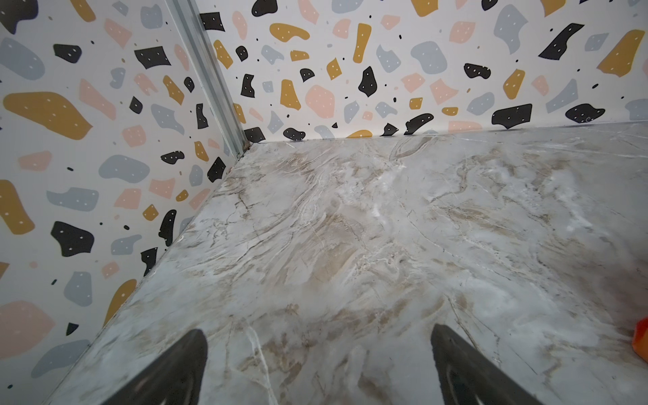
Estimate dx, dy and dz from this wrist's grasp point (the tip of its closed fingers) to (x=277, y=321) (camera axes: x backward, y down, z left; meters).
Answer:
(-0.110, 0.044, 0.039)

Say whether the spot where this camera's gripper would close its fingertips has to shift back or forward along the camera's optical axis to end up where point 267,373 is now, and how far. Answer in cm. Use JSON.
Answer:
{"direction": "forward", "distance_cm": 8.3}

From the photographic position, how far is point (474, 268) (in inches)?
8.30

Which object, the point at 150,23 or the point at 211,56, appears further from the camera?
the point at 211,56

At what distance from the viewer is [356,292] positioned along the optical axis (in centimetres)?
21.3

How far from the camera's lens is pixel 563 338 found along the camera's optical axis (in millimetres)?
164

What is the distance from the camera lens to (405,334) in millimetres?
182

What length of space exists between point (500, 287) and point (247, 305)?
0.755 ft

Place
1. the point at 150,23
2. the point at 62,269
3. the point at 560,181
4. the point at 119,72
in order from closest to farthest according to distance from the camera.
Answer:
the point at 62,269 → the point at 560,181 → the point at 119,72 → the point at 150,23

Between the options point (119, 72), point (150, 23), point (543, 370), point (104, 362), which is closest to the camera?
point (543, 370)

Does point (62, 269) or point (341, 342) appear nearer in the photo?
point (341, 342)

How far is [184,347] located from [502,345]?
207 mm

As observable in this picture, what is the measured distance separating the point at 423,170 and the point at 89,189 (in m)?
0.431

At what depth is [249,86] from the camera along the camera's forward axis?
447 mm

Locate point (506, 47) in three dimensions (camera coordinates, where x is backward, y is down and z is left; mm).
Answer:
(-338, -229, -278)

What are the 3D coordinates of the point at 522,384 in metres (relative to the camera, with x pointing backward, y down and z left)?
(-0.150, 0.108, -0.134)

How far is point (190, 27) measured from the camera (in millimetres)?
380

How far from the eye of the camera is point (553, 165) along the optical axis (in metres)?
0.294

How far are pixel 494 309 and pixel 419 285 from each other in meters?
0.057

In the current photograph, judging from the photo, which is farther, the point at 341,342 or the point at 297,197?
the point at 297,197

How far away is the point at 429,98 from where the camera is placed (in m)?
0.400

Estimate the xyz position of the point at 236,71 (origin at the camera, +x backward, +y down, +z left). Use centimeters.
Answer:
(-43.3, -24.9, 16.1)

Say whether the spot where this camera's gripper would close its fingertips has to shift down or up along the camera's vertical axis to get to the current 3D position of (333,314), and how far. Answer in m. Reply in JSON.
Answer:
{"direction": "down", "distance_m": 0.036}

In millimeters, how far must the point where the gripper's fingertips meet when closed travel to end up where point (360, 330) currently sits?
109

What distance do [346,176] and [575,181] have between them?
27.6 cm

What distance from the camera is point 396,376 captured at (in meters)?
0.164

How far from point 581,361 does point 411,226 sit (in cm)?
15.0
